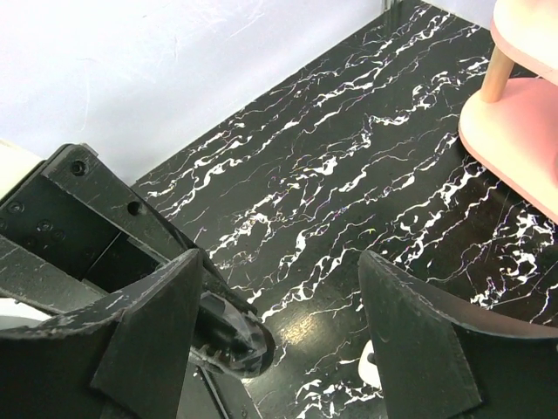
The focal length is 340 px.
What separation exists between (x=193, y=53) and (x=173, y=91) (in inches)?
3.09

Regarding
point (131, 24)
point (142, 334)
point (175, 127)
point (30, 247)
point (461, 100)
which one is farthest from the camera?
point (175, 127)

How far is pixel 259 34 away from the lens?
25.68 inches

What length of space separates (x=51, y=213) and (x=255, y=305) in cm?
35.3

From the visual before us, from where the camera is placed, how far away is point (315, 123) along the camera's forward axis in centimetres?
62.3

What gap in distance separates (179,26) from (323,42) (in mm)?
309

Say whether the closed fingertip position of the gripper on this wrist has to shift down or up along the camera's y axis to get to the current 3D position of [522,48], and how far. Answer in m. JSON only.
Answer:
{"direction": "up", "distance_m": 0.188}

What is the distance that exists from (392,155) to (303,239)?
0.200 metres

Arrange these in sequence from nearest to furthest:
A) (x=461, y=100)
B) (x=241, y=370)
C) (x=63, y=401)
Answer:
1. (x=63, y=401)
2. (x=241, y=370)
3. (x=461, y=100)

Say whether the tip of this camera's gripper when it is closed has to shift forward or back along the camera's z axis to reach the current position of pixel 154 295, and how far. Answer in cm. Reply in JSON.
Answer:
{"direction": "back", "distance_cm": 5.3}

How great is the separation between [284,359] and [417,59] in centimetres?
57.5

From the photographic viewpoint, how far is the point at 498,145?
0.482m

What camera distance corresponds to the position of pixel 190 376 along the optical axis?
457mm

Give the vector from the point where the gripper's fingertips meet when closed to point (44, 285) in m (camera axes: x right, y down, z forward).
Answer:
(-0.106, 0.013, 0.003)

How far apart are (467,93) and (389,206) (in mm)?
255

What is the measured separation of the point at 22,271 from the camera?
14.9cm

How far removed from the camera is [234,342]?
0.456ft

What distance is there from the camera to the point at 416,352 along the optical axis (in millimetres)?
85

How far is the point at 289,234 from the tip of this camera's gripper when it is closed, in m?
0.379

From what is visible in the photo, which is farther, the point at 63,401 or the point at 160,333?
the point at 160,333

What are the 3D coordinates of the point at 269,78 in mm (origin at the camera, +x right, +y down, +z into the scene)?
(-26, -280, 706)

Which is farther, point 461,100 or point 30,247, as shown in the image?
point 461,100

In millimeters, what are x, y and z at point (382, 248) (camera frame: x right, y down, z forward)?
(141, 49, 481)

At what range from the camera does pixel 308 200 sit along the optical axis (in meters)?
0.549

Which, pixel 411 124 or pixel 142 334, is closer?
pixel 142 334

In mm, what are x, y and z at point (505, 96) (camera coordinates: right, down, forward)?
(341, -178, 516)

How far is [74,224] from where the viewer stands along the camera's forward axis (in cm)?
17.6
